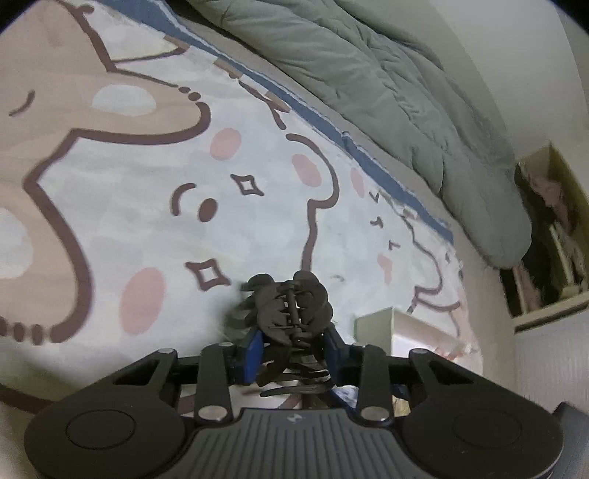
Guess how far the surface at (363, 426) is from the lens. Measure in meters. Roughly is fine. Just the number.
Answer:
0.06
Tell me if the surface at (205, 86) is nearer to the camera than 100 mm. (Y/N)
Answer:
N
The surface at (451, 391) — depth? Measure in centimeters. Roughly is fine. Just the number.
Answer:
6
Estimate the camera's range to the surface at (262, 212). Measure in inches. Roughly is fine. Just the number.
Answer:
10
